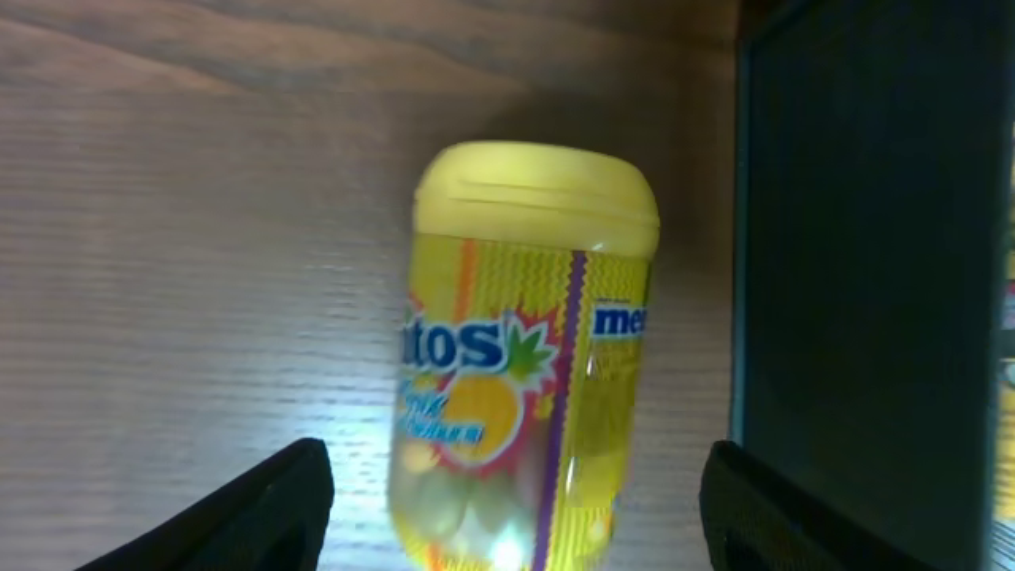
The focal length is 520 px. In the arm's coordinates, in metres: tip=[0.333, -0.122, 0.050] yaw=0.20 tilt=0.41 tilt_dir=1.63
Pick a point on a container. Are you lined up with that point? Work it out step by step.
Container: at (533, 246)
Spot straight below the gripper: (504, 457)
Error right in the image ≈ 0.005 m
Error up in the image ≈ 0.041 m
Image right, in the arm's axes = (cos(yaw), sin(yaw)) = (cos(0.20), sin(0.20)) = (0.980, 0.199)
Image up, in the arm's axes = (-sin(yaw), cos(yaw)) = (-0.199, 0.980)
Move = error right × image right + error up × image up = 0.005 × (0.980, 0.199) + 0.041 × (-0.199, 0.980) = (-0.003, 0.041) m
Goal = tip + move = (0.333, -0.122) + (-0.003, 0.041) = (0.330, -0.081) m
Distance to move = √((-0.003)² + 0.041²) = 0.041 m
Lined up (within 0.02 m)? 0.041 ≥ 0.02, so no
